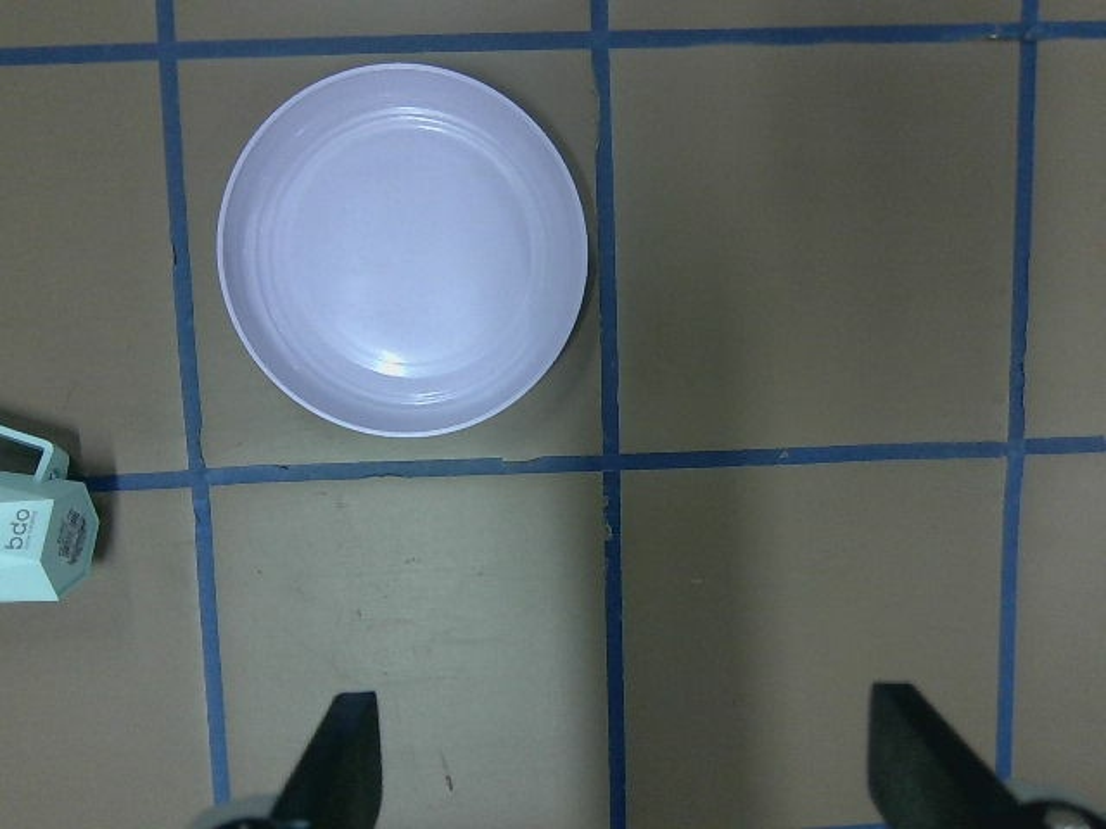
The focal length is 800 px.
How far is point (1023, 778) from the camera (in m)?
0.50
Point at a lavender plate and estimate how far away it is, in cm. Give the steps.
Pixel: (401, 246)
Opposite edges: (402, 63), (402, 436)
Span in pixels = 436 − 63 = 373 px
True span ≈ 19.9 cm
Depth = focal length × true span ÷ span in pixels = 800 × 19.9 ÷ 373 = 42.7 cm
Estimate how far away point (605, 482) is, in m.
0.47
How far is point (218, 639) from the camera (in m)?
0.48
